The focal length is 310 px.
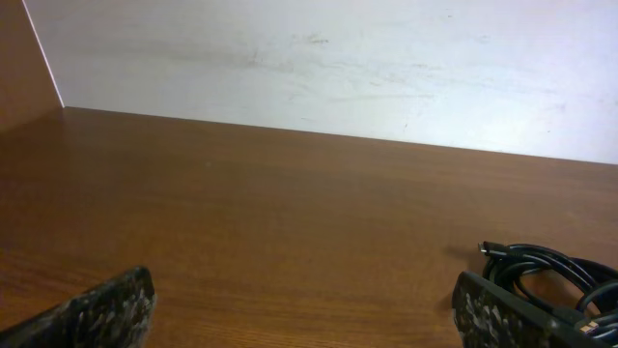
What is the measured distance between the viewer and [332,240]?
364mm

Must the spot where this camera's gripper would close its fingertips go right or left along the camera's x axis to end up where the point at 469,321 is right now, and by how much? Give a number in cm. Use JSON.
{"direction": "right", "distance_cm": 4.6}

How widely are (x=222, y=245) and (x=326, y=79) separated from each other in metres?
0.363

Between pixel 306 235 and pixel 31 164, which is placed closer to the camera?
pixel 306 235

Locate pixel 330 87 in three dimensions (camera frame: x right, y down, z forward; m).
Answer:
(0.039, -0.161, 0.581)

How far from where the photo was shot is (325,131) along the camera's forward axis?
62.4 cm

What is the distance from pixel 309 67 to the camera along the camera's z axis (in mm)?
565

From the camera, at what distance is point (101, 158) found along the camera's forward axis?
0.484 metres

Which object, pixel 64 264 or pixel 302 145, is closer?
pixel 64 264

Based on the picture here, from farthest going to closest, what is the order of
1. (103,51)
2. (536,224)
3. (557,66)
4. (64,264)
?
(103,51)
(557,66)
(536,224)
(64,264)

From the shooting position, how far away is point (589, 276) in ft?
0.970

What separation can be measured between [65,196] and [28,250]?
3.83 inches

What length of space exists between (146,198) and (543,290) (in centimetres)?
46.9

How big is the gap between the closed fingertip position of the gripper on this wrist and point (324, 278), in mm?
231

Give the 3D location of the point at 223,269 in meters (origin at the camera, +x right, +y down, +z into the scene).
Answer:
(-0.087, 0.095, 0.315)

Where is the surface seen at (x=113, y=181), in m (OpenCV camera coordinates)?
(-0.273, 0.009, 0.433)

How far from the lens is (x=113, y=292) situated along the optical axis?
0.075 meters

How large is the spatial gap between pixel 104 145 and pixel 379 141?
1.600 feet

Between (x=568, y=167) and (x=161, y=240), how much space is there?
2.270 ft

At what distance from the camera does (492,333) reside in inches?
3.11

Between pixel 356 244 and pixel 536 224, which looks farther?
pixel 536 224

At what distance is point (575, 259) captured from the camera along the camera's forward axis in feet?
1.024

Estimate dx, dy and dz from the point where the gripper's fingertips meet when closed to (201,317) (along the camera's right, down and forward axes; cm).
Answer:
(-9.2, 8.9, 17.2)

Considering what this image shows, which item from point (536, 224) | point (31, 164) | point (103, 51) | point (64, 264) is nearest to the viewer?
point (64, 264)

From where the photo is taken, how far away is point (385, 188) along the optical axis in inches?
18.42

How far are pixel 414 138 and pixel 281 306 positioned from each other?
0.447 m

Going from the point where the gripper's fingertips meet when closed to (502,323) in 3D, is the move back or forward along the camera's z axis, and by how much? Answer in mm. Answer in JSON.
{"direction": "back", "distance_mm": 21}
